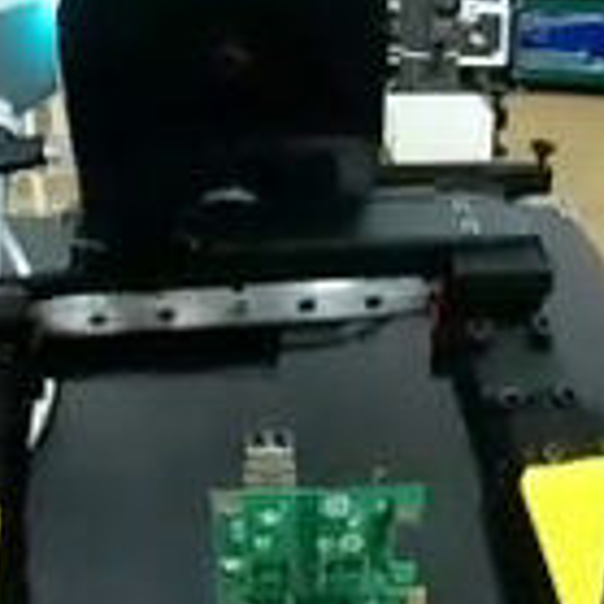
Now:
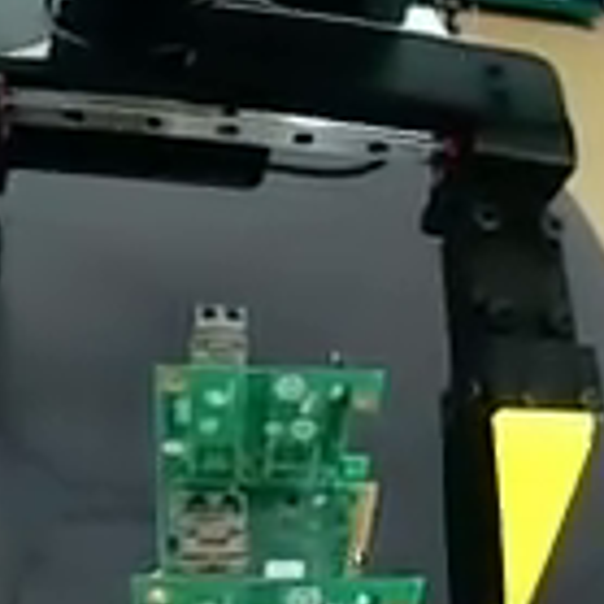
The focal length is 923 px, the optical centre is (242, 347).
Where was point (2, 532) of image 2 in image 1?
out of view
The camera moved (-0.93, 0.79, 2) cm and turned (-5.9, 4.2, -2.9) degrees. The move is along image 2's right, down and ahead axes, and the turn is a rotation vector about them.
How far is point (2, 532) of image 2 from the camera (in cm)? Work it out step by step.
Same point in image 1: out of view, so can't triangulate
Depth: about 39.5 cm
